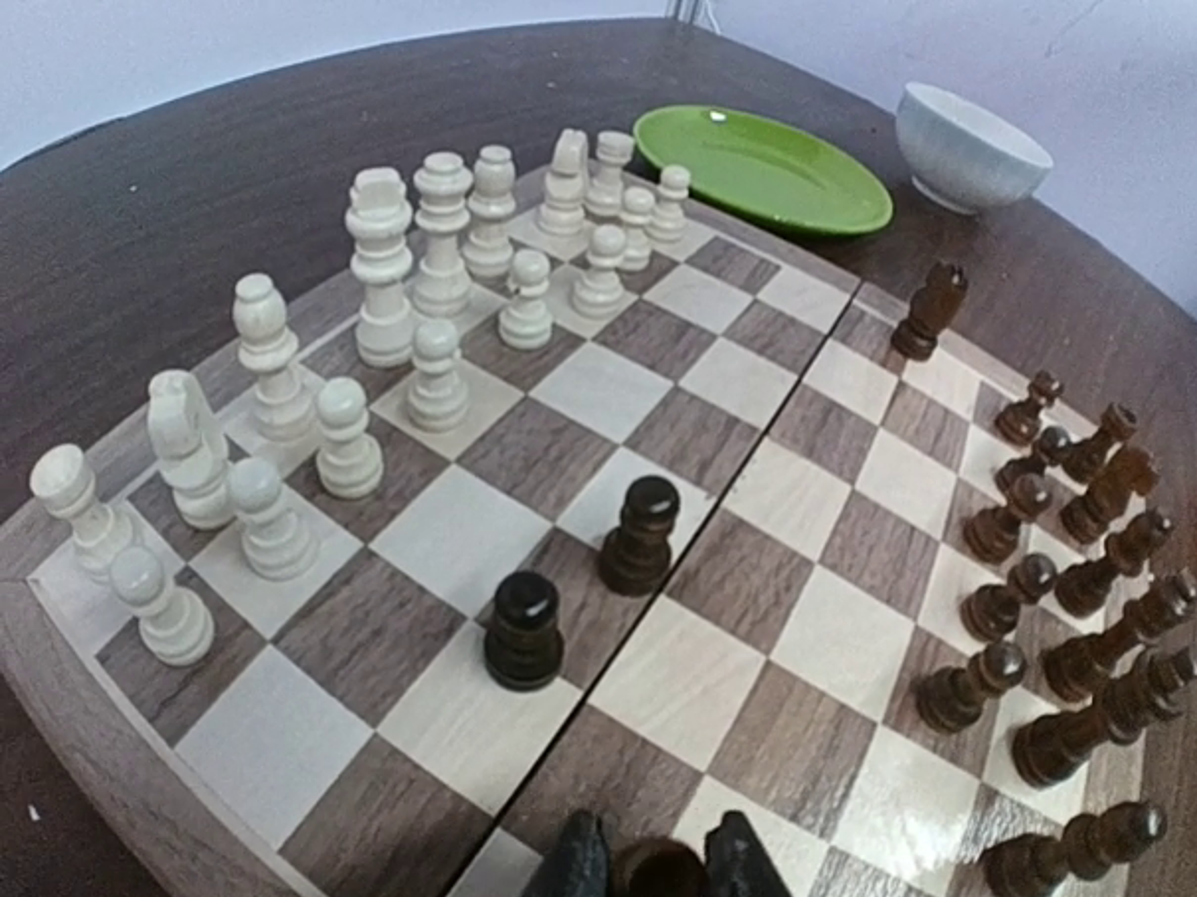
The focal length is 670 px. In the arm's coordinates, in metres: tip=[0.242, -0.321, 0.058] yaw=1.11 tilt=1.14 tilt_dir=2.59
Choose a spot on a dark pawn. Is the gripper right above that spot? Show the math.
Dark pawn: at (657, 868)
Where the gripper would land: (658, 839)
Gap right in the picture ≈ -0.001 m
Gap up in the picture ≈ -0.006 m
Picture right, in the arm's axes = (cos(yaw), sin(yaw)) = (cos(1.11), sin(1.11)) = (0.445, 0.896)
Picture up, in the arm's axes = (-sin(yaw), cos(yaw)) = (-0.896, 0.445)
Move = gap right × picture right + gap up × picture up = -0.001 × (0.445, 0.896) + (-0.006) × (-0.896, 0.445) = (0.005, -0.004) m
Target = tip + move = (0.242, -0.321) + (0.005, -0.004) = (0.247, -0.325) m
Length of the move = √(0.005² + (-0.004)²) = 0.006 m
Lined up (within 0.02 m)? 0.006 < 0.02, so yes
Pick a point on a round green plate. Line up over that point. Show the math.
Round green plate: at (762, 169)
Where the gripper would land: (658, 839)
Gap right in the picture ≈ 0.068 m
Gap up in the picture ≈ 0.353 m
Picture right, in the arm's axes = (cos(yaw), sin(yaw)) = (cos(1.11), sin(1.11)) = (0.445, 0.896)
Picture up, in the arm's axes = (-sin(yaw), cos(yaw)) = (-0.896, 0.445)
Move = gap right × picture right + gap up × picture up = 0.068 × (0.445, 0.896) + 0.353 × (-0.896, 0.445) = (-0.286, 0.218) m
Target = tip + move = (0.242, -0.321) + (-0.286, 0.218) = (-0.044, -0.103) m
Length of the move = √((-0.286)² + 0.218²) = 0.360 m
Already lined up (within 0.02 m)? 0.360 ≥ 0.02, so no
